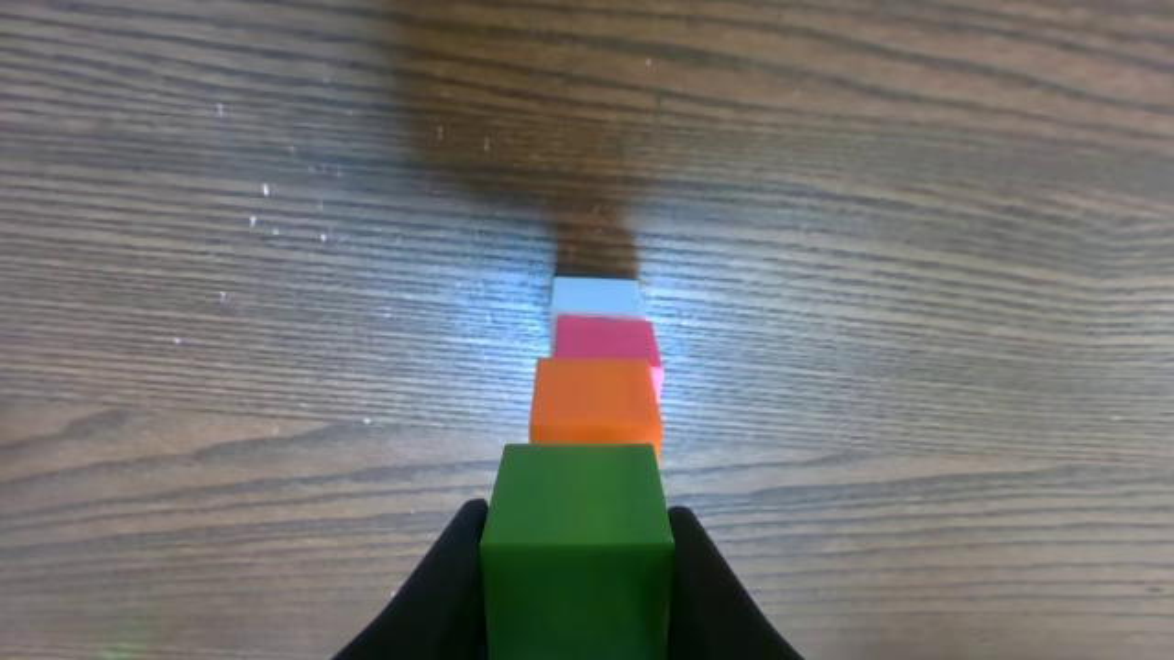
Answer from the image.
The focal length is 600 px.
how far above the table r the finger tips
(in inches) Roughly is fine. 4 inches
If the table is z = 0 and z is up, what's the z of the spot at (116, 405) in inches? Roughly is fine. 0 inches
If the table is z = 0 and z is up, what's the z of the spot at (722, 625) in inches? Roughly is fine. 5 inches
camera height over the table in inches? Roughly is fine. 7 inches
